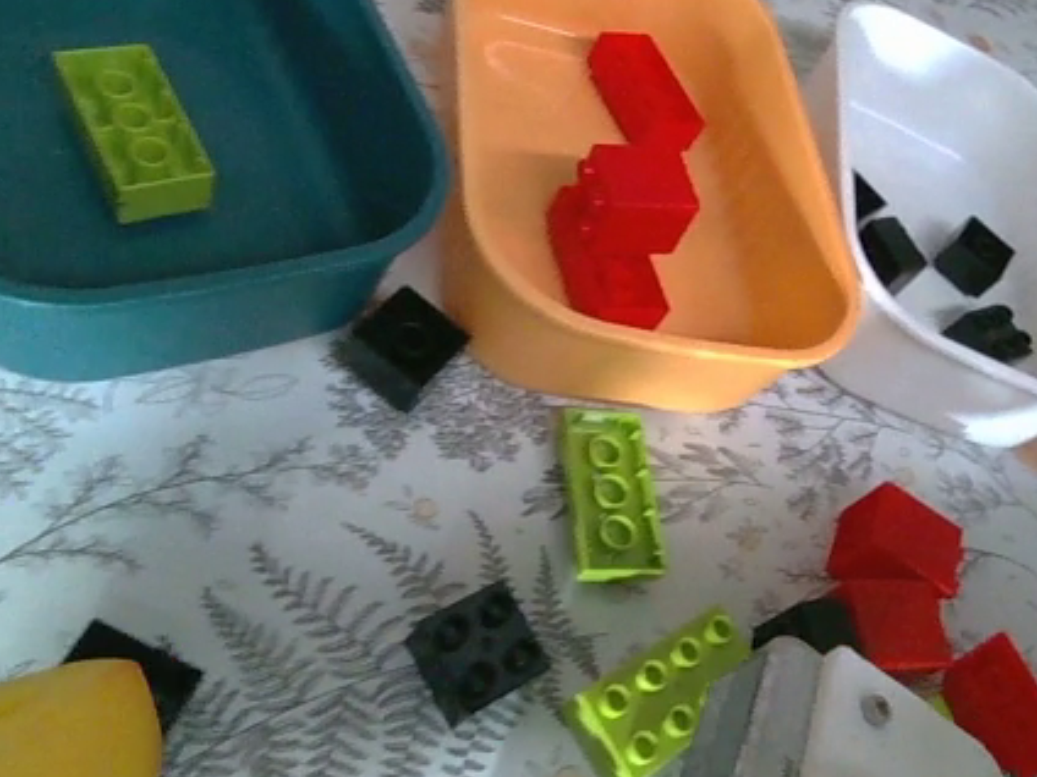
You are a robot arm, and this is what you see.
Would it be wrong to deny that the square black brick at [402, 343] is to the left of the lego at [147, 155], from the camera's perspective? no
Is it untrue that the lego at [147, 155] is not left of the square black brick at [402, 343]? yes
